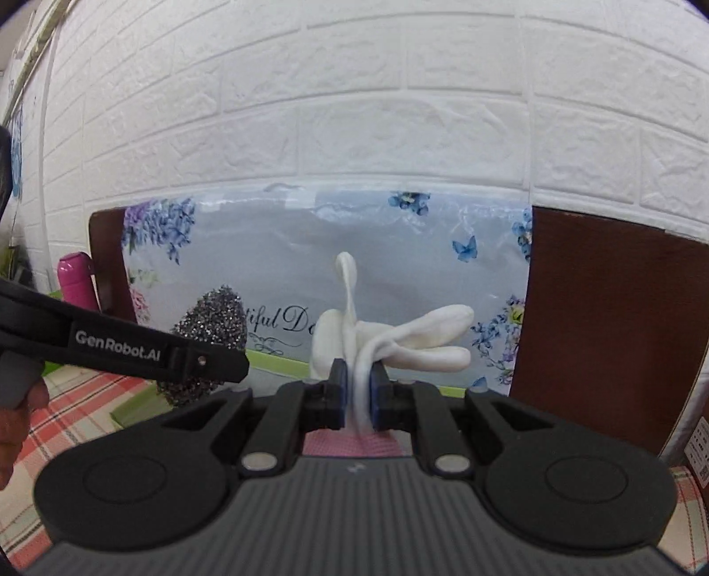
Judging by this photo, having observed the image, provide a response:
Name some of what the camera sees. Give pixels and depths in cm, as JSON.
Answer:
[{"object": "white fabric glove", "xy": [381, 341], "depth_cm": 14.0}]

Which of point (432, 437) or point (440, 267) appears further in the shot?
point (440, 267)

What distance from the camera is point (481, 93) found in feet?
0.704

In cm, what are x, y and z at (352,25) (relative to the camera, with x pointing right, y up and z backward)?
(-0.2, 23.6, -22.9)

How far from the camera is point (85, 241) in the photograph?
0.480 m

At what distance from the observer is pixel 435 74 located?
0.729 feet

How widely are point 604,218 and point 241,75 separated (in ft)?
1.183

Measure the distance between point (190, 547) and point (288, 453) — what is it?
3.0cm

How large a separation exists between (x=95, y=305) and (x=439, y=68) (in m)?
0.594

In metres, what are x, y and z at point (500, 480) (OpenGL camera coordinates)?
(0.026, -0.035, -0.048)

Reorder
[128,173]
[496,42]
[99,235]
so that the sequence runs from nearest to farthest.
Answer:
[496,42], [128,173], [99,235]

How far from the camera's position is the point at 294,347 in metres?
0.313

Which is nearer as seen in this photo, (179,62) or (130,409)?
(130,409)

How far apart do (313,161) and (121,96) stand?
0.380 meters

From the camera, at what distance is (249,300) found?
0.317 metres

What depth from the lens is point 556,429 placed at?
6.0 centimetres

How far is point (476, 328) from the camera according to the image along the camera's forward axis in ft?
0.803

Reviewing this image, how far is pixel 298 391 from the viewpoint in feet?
0.299
